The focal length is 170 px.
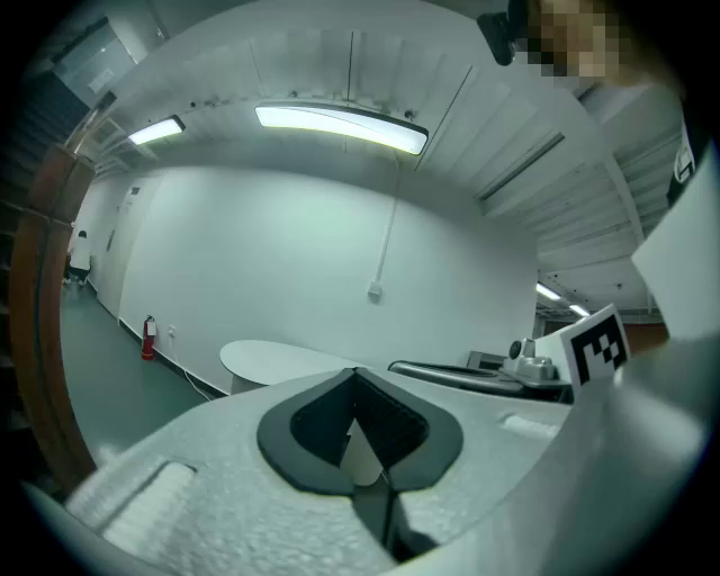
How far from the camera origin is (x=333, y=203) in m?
1.38

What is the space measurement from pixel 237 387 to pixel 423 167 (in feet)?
7.40

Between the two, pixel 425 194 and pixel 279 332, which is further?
pixel 425 194

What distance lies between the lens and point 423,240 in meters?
1.42

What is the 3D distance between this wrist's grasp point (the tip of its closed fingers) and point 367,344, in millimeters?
1228

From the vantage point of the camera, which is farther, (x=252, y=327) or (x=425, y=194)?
(x=425, y=194)

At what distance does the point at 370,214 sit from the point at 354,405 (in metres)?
1.48

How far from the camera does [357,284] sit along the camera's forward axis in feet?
4.32

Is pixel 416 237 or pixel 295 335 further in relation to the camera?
pixel 416 237

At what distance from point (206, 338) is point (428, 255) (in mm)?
2058

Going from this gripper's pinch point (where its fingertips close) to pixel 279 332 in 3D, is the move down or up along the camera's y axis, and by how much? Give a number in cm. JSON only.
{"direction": "down", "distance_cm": 30.8}

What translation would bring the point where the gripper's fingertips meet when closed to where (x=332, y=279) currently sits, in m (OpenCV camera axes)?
(-0.214, -0.101, 1.193)

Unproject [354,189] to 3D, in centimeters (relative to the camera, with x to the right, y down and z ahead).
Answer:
(-3.7, -86.8, 141.6)

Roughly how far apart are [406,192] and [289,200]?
1074mm

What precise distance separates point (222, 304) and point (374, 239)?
54.67 inches

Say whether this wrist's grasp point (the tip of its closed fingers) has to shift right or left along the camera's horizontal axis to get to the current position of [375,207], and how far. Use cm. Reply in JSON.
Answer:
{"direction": "right", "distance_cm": 13.3}

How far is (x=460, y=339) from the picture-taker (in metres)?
1.34

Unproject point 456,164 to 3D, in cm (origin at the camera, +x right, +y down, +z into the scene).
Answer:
(92.9, -115.9, 129.7)

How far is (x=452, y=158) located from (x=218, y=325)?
8.371ft

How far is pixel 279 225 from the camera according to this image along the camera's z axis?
4.313 ft

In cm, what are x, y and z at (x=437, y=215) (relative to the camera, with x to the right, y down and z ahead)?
(73.8, -66.6, 146.3)

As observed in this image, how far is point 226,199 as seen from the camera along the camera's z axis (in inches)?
51.05

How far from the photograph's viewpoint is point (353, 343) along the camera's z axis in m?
1.26

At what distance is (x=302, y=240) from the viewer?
131.8cm

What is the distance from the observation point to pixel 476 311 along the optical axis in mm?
1388
